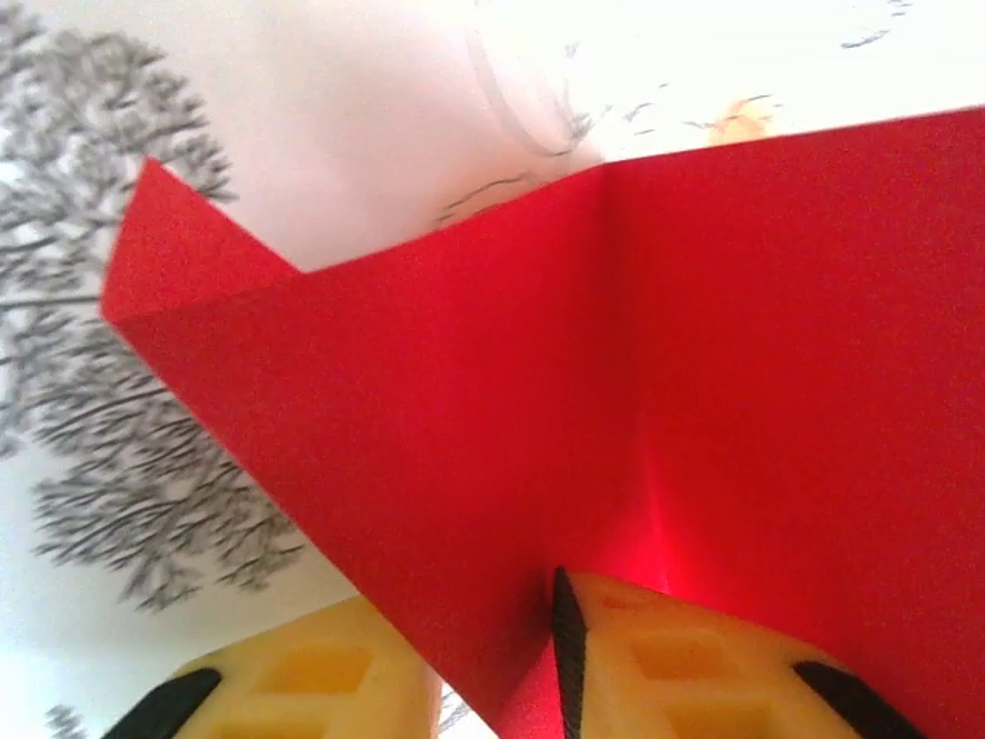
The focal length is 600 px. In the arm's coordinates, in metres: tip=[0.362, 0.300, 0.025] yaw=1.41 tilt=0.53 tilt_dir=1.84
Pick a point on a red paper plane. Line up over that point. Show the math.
Red paper plane: pixel (616, 387)
Where the gripper would land: (504, 598)
Offset right in the image ≈ 0.025 m
Offset up in the image ≈ 0.029 m
Image right, in the arm's axes = (cos(yaw), sin(yaw)) = (cos(1.41), sin(1.41)) = (0.160, 0.987)
Image up, in the arm's axes = (-sin(yaw), cos(yaw)) = (-0.987, 0.160)
Move = offset right · image right + offset up · image up = 0.025 · (0.160, 0.987) + 0.029 · (-0.987, 0.160) = (-0.025, 0.029) m
Target = tip + move = (0.362, 0.300) + (-0.025, 0.029) = (0.337, 0.329) m
Distance to move = √((-0.025)² + 0.029²) = 0.038 m
Lined up to begin with (within 0.02 m)? 0.038 ≥ 0.02, so no
